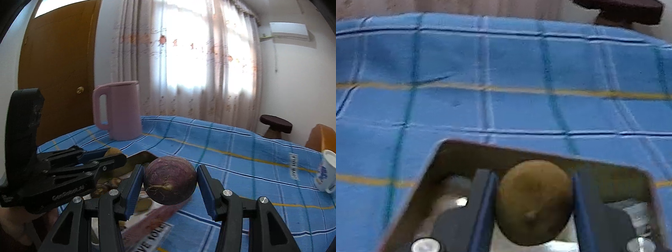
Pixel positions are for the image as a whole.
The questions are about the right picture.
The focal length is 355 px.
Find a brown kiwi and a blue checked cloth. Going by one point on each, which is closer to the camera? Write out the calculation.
Brown kiwi: at (534, 210), depth ≈ 10.4 cm
Blue checked cloth: at (544, 72), depth ≈ 42.6 cm
Depths: 10.4 < 42.6
Closer: brown kiwi
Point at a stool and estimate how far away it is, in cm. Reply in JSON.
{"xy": [617, 0], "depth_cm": 207.0}
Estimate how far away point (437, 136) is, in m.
0.315
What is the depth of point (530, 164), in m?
0.115
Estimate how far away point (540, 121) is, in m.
0.362
